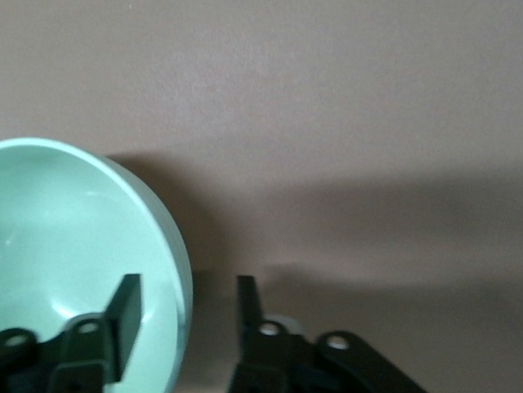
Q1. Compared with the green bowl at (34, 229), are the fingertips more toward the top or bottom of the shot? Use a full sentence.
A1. The fingertips are nearer the bottom of the shot than the green bowl at (34, 229).

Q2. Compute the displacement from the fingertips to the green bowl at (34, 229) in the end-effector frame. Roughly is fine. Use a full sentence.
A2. My fingers reach the green bowl at (34, 229) once I move 8 cm to the left, 2 cm up and 4 cm forward.

